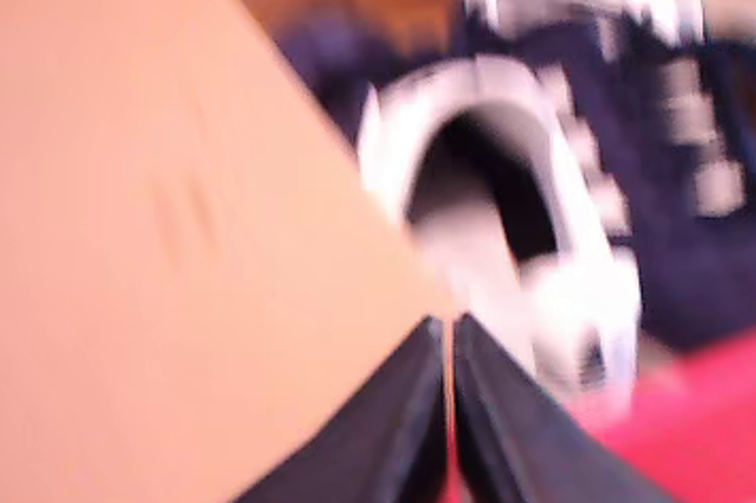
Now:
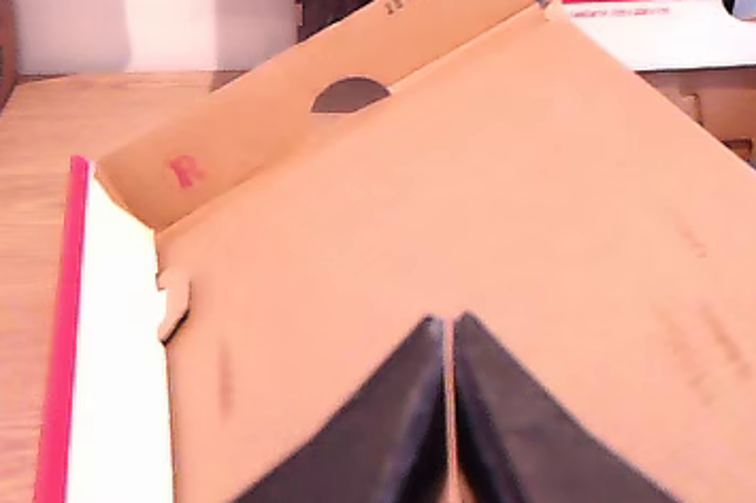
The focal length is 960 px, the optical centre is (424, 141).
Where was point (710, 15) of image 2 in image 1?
out of view
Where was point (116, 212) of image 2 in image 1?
out of view
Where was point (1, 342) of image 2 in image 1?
out of view
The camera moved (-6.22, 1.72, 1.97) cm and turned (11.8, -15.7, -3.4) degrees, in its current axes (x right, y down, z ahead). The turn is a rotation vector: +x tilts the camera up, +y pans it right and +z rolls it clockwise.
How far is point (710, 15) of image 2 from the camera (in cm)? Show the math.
Match in image 1: out of view, so can't triangulate
Depth ≈ 45.4 cm
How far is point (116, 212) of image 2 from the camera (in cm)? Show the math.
Match in image 1: out of view, so can't triangulate
Depth ≈ 39.2 cm
